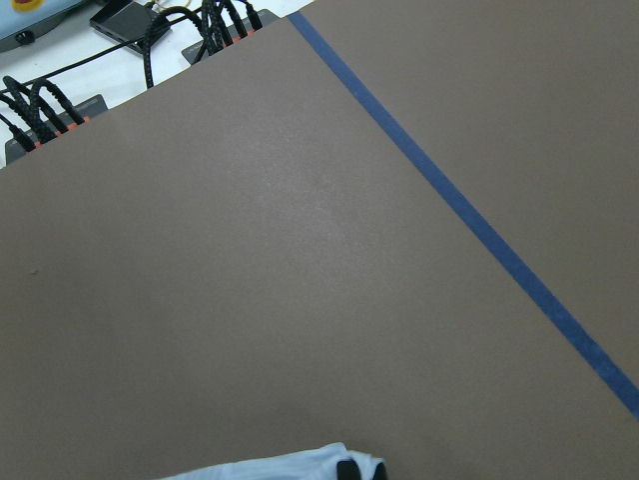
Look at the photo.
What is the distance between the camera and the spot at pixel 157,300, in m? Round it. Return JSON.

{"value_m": 0.24}

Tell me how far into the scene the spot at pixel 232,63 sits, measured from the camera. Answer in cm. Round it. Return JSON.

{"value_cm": 31}

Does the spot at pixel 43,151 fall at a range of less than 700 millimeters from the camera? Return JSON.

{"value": true}

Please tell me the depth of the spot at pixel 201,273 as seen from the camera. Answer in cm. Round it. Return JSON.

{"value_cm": 25}

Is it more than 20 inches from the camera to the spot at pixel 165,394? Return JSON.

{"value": false}

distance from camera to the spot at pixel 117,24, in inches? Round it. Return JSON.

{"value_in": 18}

